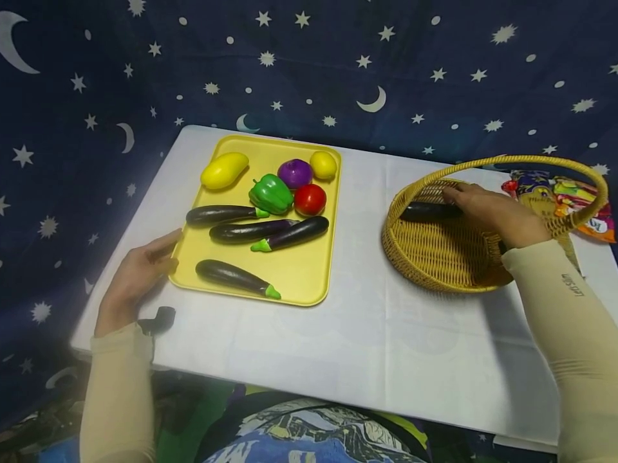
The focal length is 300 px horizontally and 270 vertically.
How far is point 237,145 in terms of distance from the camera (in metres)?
0.719

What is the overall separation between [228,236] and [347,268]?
0.242 m

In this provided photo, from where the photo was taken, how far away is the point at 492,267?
2.037 feet

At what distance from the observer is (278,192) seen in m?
0.601

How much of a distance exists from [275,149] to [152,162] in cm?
28.1

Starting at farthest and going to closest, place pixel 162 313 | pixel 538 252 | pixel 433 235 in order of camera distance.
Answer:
pixel 433 235
pixel 162 313
pixel 538 252

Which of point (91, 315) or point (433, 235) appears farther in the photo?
point (433, 235)

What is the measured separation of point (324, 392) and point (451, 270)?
1.134ft

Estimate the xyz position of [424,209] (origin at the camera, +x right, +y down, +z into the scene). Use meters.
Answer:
(0.233, -0.051, 0.629)

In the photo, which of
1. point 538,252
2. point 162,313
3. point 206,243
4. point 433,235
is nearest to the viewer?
point 538,252

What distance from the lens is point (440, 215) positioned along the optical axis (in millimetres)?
637

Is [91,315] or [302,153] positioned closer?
[91,315]

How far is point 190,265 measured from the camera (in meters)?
0.554

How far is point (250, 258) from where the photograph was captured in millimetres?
574

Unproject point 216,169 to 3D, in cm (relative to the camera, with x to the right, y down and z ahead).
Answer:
(-19.7, -14.6, 62.9)

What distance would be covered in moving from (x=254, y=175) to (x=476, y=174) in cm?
54.0

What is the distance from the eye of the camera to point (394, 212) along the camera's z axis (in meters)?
0.537

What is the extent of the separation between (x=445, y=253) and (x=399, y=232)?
0.098 metres

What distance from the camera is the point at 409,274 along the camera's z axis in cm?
56.3

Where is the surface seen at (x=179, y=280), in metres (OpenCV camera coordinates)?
(-0.241, 0.101, 0.542)

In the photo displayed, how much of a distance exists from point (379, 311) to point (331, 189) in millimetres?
304

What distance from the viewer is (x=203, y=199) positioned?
64.7 centimetres

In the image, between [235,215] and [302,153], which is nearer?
[235,215]
